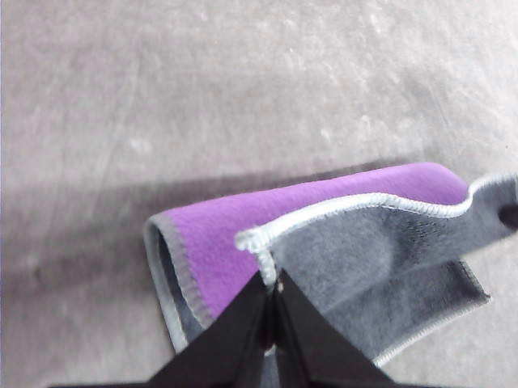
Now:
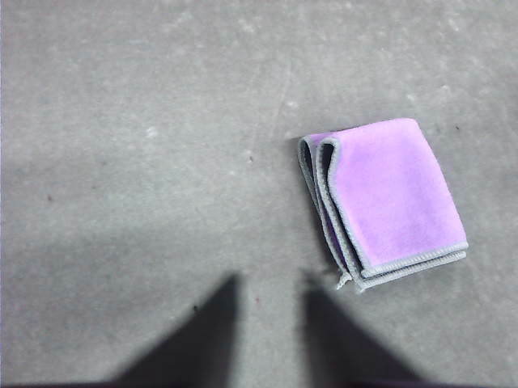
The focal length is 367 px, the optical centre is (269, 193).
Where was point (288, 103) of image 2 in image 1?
[131, 142]
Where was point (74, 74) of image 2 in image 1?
out of view
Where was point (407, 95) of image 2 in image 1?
[321, 130]
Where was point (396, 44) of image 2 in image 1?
[310, 45]
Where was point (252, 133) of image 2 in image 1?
[43, 215]
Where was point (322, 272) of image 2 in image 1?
out of view
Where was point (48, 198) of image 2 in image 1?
out of view
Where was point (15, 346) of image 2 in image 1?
out of view
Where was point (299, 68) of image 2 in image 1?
[157, 70]
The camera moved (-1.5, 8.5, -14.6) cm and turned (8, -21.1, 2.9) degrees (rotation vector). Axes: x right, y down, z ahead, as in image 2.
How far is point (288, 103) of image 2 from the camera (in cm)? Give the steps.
Match in image 1: (131, 142)
Lens distortion: small
With the camera's turn undone = (131, 142) rotated by (-8, 21.1, -2.9) degrees = (272, 199)
Disparity in y = 199 − 103 = 96 px
Pixels from centre = 199 − 193 = 6 px
Depth = (focal length × move down − pixels from centre × move ahead) / disparity = (367 × 8.5 − 6 × (-14.6)) / 96 = (3119.5 − (-87.6)) / 96 = 3207.1 / 96 = 33.4 cm
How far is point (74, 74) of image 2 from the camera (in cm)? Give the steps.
Match in image 1: out of view, so can't triangulate
Depth ≈ 29.3 cm
